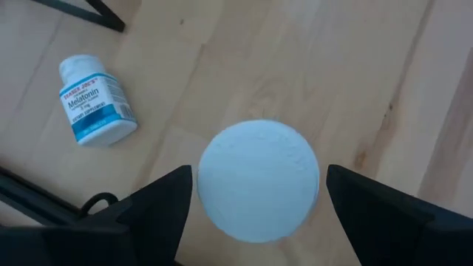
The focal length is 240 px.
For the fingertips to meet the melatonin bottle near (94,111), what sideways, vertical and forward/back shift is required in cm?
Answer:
left 14.4 / up 0.1 / forward 11.7
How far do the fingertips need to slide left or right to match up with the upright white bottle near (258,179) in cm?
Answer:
left 0.2
